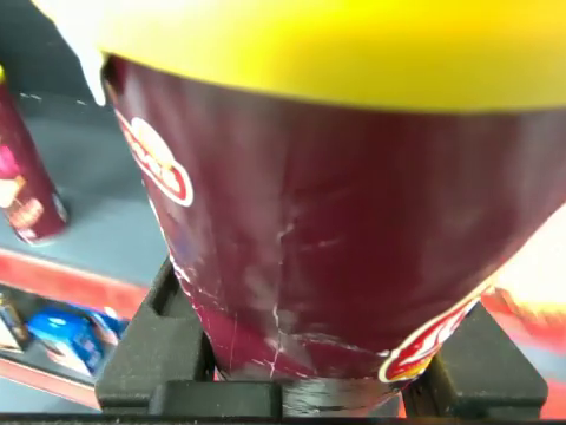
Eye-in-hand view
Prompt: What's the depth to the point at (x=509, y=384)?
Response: 70 mm

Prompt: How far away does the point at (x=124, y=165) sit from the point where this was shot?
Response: 590 mm

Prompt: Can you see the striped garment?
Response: No

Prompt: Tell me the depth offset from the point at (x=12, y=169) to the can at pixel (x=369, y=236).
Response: -356 mm

